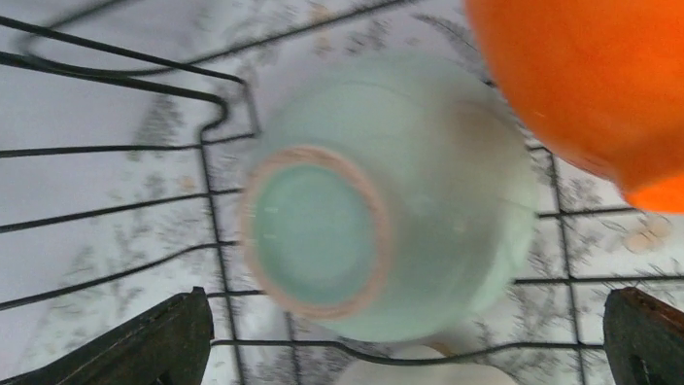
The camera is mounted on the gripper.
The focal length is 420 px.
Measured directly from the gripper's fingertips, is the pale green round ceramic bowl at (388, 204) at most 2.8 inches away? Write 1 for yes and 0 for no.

1

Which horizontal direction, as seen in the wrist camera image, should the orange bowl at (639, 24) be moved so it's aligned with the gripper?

left

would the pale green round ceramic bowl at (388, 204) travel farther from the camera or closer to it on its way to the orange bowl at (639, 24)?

closer

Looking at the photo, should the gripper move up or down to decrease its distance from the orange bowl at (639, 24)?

up

